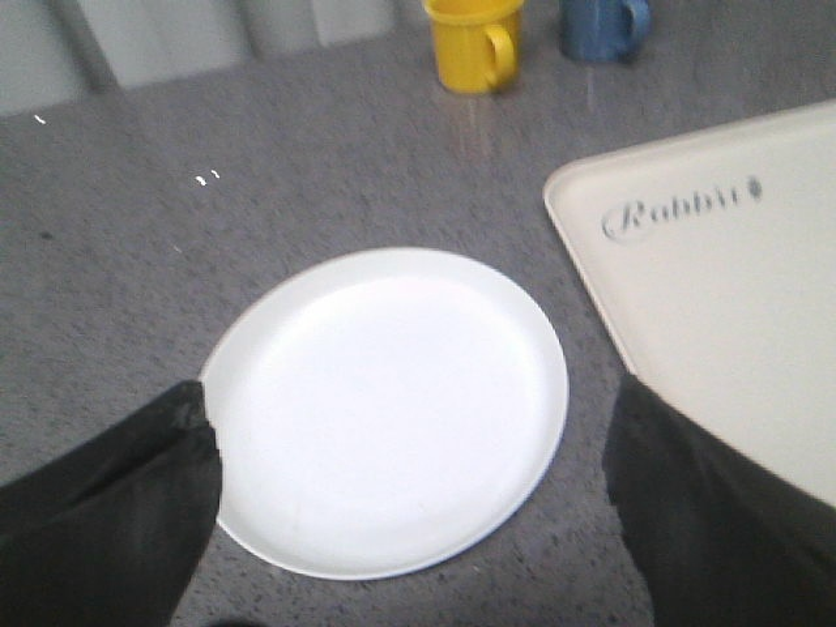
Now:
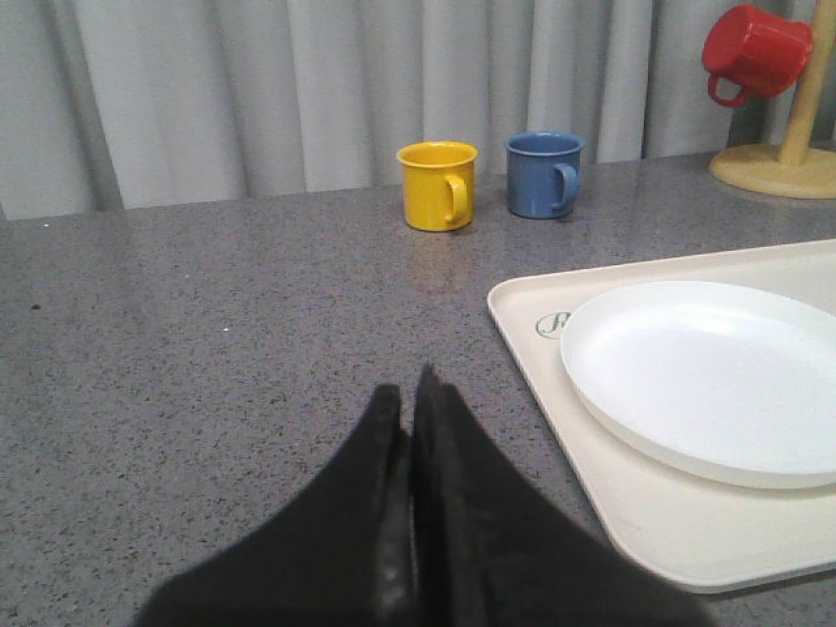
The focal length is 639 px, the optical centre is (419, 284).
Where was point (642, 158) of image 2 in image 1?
out of view
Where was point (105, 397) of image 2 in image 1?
[136, 350]
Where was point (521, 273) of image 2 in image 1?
[582, 149]
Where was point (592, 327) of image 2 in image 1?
[672, 226]
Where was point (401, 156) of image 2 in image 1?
[431, 5]
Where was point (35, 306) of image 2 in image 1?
[46, 234]
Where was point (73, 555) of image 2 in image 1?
hidden
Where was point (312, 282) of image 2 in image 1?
[340, 179]
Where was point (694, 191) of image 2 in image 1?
[788, 3]
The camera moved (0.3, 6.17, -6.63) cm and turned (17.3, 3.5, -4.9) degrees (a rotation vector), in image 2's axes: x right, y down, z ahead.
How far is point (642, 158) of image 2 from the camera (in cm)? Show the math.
Same point in image 1: out of view, so can't triangulate
Depth by eye: about 79.1 cm
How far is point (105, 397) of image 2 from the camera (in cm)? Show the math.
Same point in image 1: (136, 350)
Lens distortion: small
With the camera's turn undone = (136, 350) rotated by (-17.3, -3.5, 4.9) degrees = (50, 533)
Disparity in y = 533 - 397 = 136 px
Pixels from centre = 533 - 284 = 249 px
Depth = (focal length * move down - pixels from centre * move ahead) / disparity = (639 * 6.17 - 249 * (-6.63)) / 136 = (3942.63 - (-1650.87)) / 136 = 5593.5 / 136 = 41.1 cm
